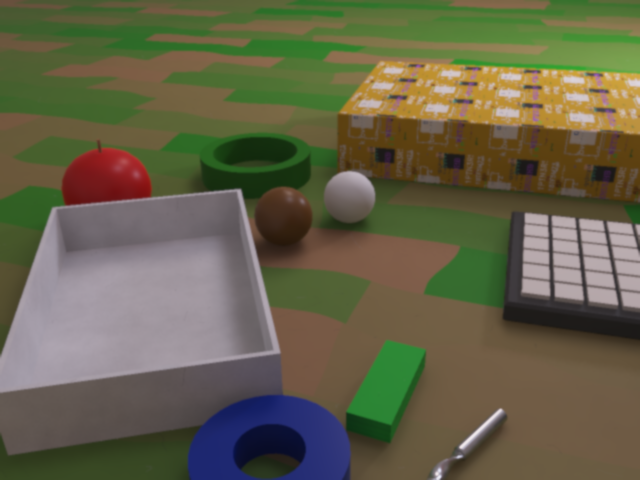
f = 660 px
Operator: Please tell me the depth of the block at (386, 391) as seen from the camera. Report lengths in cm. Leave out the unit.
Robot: 33.2
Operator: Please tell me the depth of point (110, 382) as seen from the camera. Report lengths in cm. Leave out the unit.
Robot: 30.7
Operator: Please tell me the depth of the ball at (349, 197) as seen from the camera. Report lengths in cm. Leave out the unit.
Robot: 49.6
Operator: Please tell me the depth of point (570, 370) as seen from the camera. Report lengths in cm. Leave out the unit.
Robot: 36.2
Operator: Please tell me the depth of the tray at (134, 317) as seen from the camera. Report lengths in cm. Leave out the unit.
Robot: 40.7
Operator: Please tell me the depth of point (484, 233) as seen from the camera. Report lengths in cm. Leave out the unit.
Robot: 50.2
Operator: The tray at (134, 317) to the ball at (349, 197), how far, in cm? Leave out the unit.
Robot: 18.1
